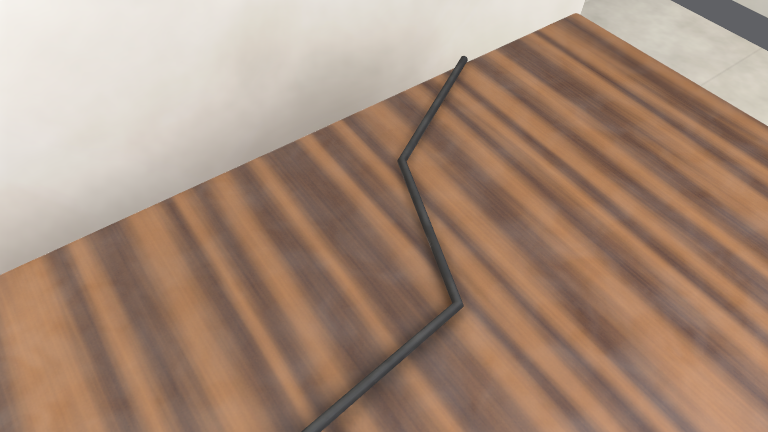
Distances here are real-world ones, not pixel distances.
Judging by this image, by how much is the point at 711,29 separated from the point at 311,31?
1842 mm

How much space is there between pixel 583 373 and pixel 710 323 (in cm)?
13.2

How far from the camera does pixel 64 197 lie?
0.949 m

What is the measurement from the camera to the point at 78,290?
48.1 centimetres

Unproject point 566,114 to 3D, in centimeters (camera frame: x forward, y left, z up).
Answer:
(65.0, -21.7, 12.1)

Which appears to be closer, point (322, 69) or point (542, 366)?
point (542, 366)

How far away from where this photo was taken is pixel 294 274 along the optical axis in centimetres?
49.8

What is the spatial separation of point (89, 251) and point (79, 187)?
0.523 metres

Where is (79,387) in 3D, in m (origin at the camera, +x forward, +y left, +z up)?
(0.427, 0.238, -0.134)

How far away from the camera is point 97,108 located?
34.62 inches

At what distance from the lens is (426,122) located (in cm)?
62.4

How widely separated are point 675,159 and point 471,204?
0.246 metres

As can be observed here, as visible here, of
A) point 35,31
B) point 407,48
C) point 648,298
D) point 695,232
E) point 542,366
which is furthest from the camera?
point 407,48

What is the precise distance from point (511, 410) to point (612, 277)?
16.8cm

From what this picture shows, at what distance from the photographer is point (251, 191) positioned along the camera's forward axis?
22.00 inches

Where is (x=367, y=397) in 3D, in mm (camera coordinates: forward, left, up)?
(429, 13, -143)

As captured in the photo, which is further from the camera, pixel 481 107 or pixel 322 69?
pixel 322 69

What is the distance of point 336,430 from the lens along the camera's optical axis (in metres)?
0.413

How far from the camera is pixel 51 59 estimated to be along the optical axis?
0.788 metres

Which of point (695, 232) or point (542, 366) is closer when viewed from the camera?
point (542, 366)

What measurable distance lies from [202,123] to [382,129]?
0.531 metres

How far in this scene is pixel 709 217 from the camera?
55.6 cm

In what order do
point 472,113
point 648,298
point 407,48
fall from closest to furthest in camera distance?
point 648,298 < point 472,113 < point 407,48
